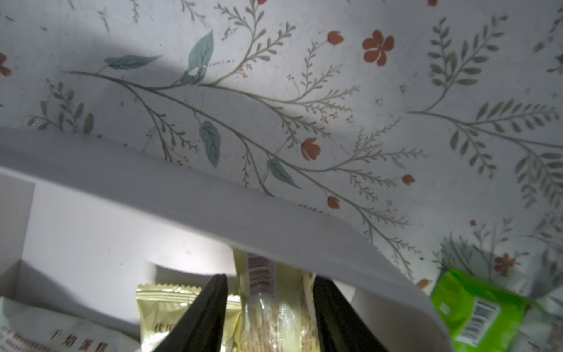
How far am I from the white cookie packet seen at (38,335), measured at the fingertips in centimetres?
The white cookie packet seen at (38,335) is 12.1 cm away.
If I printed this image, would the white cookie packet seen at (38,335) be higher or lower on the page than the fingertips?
The white cookie packet seen at (38,335) is lower in the image.
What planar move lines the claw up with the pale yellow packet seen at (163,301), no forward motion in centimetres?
Correction is 5.7 cm to the left and 1.3 cm down.
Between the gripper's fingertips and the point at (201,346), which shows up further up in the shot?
The gripper's fingertips are further up in the shot.
